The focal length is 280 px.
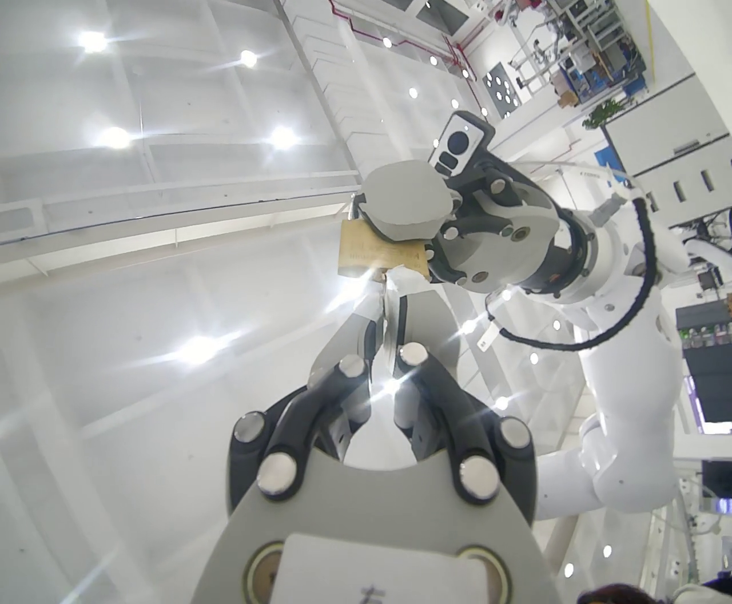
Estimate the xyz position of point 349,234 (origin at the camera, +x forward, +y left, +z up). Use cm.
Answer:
(17.7, 1.2, 3.4)

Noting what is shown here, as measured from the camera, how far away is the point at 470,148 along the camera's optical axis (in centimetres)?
19.8

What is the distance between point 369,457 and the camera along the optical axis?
275.0cm

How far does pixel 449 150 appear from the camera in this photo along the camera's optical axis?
0.689 ft

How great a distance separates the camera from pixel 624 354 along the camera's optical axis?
27.7cm

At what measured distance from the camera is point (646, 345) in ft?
0.87

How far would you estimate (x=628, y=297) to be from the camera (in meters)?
0.27

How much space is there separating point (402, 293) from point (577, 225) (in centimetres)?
23.3

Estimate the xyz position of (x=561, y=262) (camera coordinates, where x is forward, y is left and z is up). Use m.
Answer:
(0.254, -0.184, 0.022)

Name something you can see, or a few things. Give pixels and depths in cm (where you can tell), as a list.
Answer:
- lock [367,251]: 17.0 cm
- thin metal key [382,309]

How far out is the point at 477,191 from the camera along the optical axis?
0.19 m

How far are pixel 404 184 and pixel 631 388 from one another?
32.6cm

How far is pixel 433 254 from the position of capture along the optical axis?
7.89 inches

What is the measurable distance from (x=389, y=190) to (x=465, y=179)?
65mm

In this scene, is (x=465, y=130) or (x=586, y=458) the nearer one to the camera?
(x=465, y=130)

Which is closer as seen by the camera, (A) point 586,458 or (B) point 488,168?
(B) point 488,168

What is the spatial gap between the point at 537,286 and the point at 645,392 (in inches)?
6.30
